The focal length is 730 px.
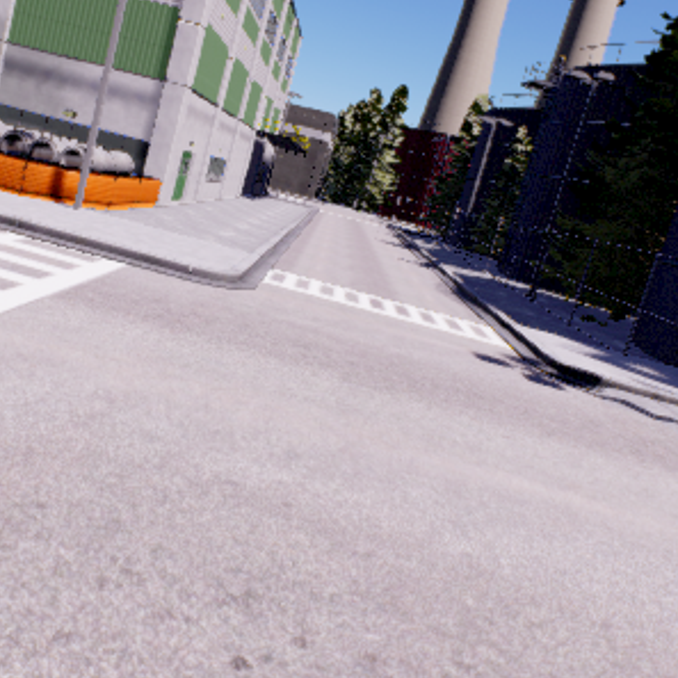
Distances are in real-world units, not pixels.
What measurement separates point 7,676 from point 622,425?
12.2 meters

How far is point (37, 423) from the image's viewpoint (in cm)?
681

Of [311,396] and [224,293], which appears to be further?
[224,293]

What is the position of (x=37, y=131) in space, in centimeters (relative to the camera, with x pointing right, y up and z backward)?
(-1203, 827, -2704)

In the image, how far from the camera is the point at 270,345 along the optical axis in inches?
488

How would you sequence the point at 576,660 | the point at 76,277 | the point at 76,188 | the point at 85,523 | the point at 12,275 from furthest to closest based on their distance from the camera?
the point at 76,188 > the point at 76,277 > the point at 12,275 > the point at 576,660 > the point at 85,523

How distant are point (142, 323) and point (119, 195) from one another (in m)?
14.0

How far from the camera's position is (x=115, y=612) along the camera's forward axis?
462cm

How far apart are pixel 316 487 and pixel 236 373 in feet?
10.8

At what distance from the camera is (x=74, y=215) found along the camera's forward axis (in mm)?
19255

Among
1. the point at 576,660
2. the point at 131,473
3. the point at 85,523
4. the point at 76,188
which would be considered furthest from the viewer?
the point at 76,188

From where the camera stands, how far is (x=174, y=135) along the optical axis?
28638mm

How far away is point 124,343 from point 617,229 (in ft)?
89.9

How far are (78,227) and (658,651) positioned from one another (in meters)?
15.2

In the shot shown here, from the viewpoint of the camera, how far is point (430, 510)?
7729mm

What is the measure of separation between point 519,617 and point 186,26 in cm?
2715

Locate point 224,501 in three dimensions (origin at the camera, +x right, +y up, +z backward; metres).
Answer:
(-1.04, -1.39, -6.51)

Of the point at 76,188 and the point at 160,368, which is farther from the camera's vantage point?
the point at 76,188

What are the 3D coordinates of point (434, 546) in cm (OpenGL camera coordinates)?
(80, -182, -696)

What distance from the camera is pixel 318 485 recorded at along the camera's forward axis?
24.5 feet

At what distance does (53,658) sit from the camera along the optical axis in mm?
4085

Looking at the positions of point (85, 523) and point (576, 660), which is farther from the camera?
point (576, 660)

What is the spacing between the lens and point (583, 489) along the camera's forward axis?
32.3 ft
